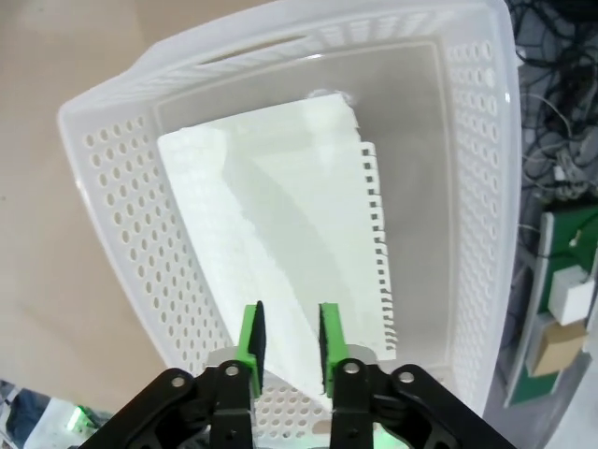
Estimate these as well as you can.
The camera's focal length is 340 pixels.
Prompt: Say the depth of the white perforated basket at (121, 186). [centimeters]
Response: about 18.1 centimeters

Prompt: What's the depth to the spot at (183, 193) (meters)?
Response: about 0.227 meters

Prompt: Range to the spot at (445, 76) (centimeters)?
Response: about 16.7 centimeters

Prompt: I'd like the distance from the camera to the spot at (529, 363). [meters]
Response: about 1.075 meters

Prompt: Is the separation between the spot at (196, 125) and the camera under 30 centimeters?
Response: yes

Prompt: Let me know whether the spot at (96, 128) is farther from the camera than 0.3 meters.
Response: no

